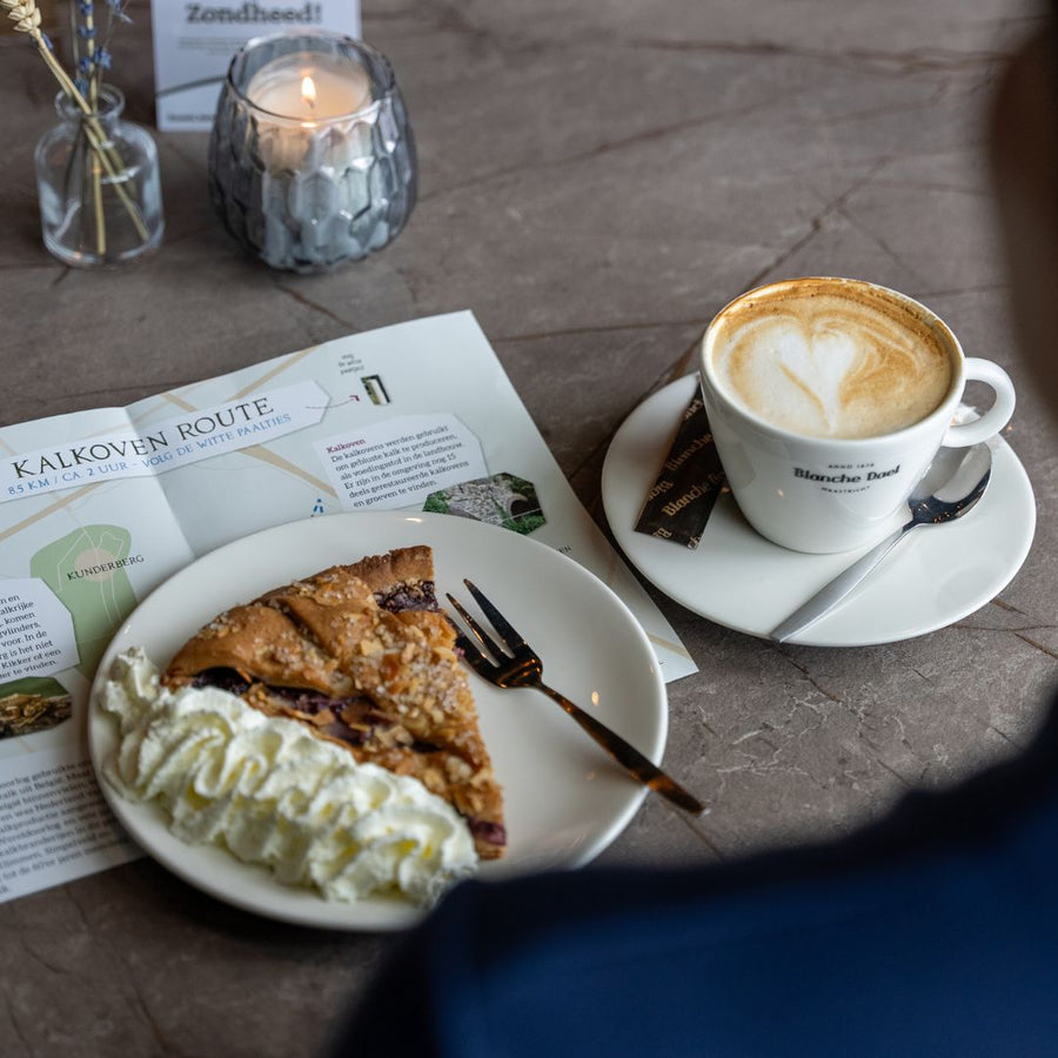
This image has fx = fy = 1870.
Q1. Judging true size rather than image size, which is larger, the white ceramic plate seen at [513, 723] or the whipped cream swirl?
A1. The white ceramic plate.

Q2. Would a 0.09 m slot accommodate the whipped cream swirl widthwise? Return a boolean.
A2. True

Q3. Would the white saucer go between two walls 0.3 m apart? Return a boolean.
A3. True

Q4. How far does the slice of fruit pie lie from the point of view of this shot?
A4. Around 0.651 m.

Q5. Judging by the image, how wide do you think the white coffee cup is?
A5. Around 0.102 m.

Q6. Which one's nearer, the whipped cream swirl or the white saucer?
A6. The whipped cream swirl.

